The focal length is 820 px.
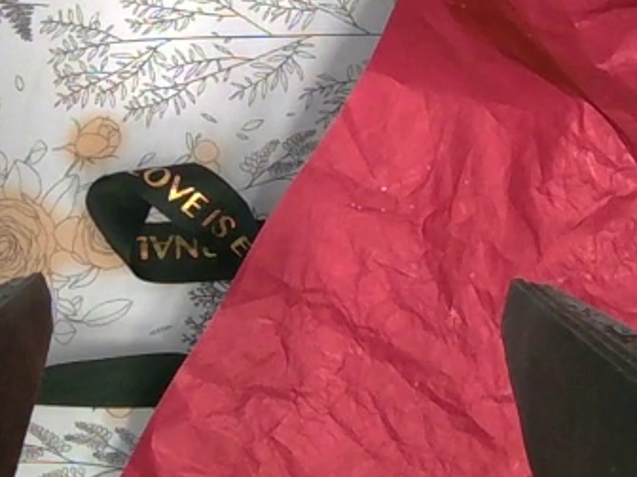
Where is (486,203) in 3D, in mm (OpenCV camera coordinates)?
(64, -14, 315)

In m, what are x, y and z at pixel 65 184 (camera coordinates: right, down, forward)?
(-0.102, -0.022, 0.325)

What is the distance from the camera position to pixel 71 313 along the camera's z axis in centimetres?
32.3

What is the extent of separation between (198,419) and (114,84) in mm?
138

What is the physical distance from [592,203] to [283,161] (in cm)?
12.4

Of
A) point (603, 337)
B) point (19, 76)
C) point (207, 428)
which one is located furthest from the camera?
point (19, 76)

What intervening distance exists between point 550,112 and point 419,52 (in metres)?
0.058

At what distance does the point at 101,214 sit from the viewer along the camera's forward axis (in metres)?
0.313

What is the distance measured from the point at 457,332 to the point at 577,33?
0.443ft

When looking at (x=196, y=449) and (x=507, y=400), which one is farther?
(x=507, y=400)

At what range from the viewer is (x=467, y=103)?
303 millimetres

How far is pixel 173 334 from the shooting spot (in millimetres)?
325

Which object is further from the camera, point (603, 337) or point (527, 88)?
point (527, 88)

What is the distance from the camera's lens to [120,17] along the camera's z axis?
0.330 metres

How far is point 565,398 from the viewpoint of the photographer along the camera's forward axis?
0.393ft

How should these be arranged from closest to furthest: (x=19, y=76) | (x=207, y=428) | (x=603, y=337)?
1. (x=603, y=337)
2. (x=207, y=428)
3. (x=19, y=76)

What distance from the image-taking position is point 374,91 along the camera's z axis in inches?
11.48

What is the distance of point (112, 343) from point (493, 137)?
0.169m

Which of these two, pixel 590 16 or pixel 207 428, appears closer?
pixel 207 428

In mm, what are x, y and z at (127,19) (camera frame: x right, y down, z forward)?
(-79, -91, 330)

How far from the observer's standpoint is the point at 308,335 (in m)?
0.307

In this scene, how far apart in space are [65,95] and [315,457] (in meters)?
0.175

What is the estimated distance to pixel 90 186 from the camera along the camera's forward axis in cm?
31.2
